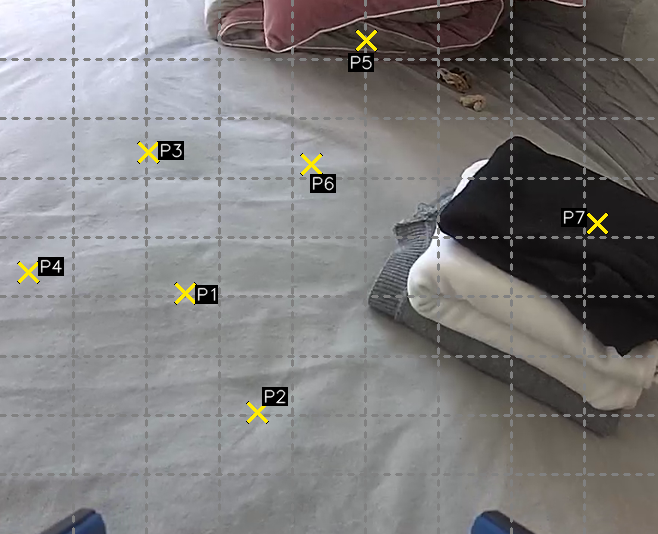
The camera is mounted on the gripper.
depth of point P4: 361 millimetres
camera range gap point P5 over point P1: 491 millimetres
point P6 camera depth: 541 millimetres
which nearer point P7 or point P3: point P7
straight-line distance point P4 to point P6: 282 millimetres
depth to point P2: 311 millimetres
